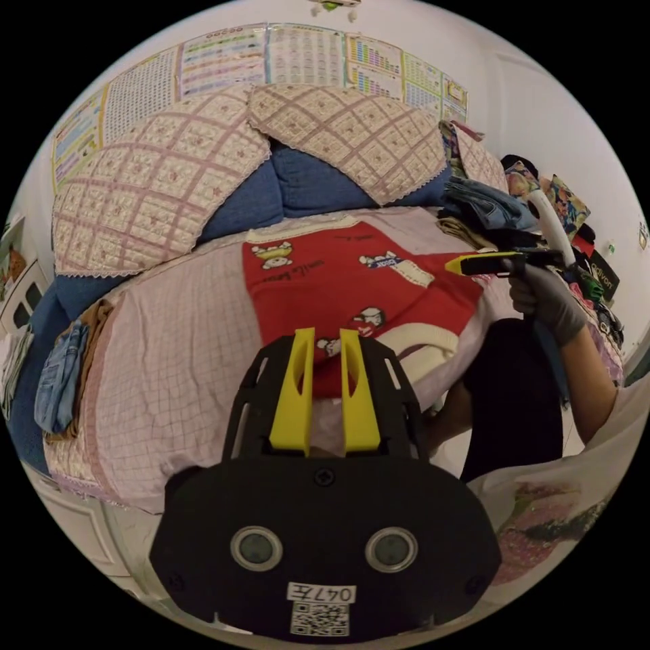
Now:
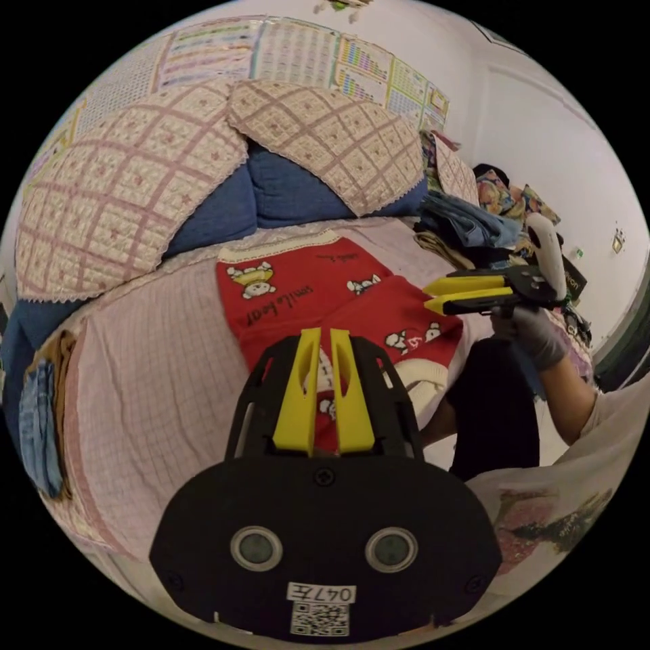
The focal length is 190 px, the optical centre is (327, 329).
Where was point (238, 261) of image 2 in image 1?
[263, 242]
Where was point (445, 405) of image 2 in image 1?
[461, 389]
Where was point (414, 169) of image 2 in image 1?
[436, 159]
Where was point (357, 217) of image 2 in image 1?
[380, 206]
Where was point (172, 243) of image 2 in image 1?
[206, 229]
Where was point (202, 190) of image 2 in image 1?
[230, 183]
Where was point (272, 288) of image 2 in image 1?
[289, 261]
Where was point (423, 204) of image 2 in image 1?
[446, 191]
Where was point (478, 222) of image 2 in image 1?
[498, 204]
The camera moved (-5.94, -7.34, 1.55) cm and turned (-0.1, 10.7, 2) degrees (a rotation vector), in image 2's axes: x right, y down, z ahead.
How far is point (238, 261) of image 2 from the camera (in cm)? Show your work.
Match in image 1: (263, 242)
Lens distortion: too large to triangulate
Depth by eye: about 46.7 cm
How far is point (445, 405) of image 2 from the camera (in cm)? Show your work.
Match in image 1: (461, 389)
Lens distortion: too large to triangulate
Depth by eye: about 47.1 cm
